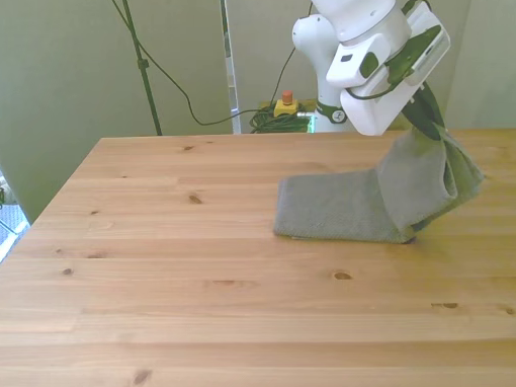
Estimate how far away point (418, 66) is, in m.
0.560
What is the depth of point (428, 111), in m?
0.596
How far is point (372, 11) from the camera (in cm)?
48.6
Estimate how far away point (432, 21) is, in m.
0.563
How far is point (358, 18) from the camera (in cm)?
49.0
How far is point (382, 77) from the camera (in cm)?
53.1
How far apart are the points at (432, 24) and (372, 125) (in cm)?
17.4
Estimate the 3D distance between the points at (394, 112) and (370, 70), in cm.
7.9
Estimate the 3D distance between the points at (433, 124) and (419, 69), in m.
0.088
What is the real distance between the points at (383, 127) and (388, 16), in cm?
14.1
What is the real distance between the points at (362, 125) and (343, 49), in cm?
10.5
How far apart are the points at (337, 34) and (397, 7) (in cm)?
8.0
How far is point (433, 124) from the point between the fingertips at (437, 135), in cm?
3.1
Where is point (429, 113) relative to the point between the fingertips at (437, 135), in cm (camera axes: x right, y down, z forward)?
-2.1, -3.0, -2.3
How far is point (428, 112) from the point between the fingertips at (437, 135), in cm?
4.5
